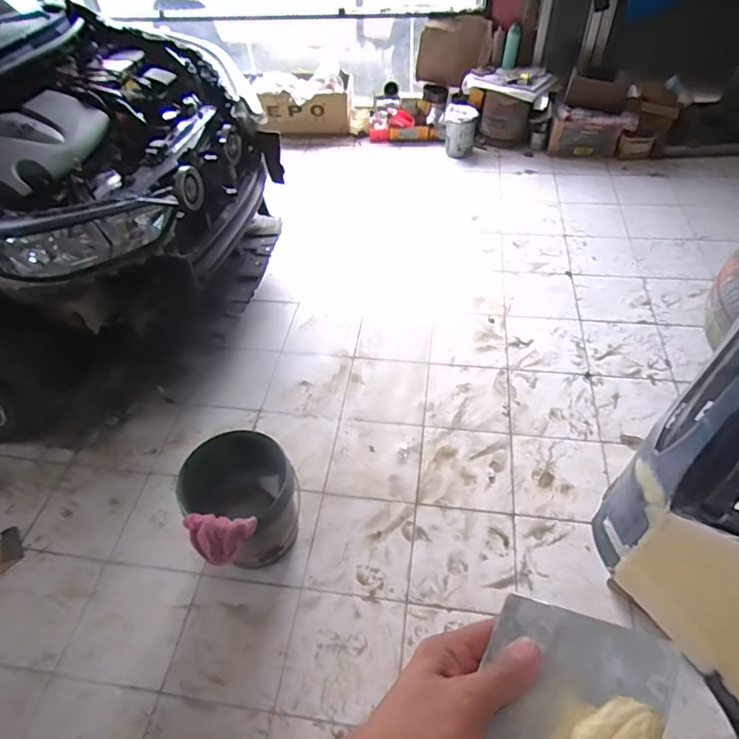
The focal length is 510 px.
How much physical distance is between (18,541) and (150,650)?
0.518 metres

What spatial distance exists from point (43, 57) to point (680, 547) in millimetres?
2604

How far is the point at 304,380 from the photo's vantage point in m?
1.919

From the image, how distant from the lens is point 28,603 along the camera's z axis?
4.668 feet

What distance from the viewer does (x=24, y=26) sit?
6.369 ft

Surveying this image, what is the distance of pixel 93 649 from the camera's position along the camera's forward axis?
1.317m

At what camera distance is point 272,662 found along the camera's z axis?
1306 mm

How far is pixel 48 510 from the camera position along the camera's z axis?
1561mm

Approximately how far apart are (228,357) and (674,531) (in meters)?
1.541

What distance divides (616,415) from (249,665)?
1.396 metres

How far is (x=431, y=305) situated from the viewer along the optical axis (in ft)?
7.232

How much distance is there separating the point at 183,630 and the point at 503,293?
1709mm

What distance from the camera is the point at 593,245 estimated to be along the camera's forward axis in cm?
241.9

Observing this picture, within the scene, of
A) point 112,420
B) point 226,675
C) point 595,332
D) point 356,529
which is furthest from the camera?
point 595,332

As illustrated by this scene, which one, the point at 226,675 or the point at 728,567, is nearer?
the point at 728,567

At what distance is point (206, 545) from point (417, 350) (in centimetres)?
112.0

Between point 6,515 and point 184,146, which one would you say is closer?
point 6,515

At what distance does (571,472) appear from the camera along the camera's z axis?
5.397 feet

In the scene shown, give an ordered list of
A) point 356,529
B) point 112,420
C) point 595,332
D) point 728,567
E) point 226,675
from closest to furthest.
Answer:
point 728,567 → point 226,675 → point 356,529 → point 112,420 → point 595,332

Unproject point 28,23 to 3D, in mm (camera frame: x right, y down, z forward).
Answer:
(-1326, -1345, 1979)

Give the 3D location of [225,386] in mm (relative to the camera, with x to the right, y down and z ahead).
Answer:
(-518, 63, 1837)

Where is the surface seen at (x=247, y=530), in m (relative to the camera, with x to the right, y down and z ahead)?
(-0.288, 0.382, 1.208)

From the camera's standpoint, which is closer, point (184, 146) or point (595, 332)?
point (184, 146)
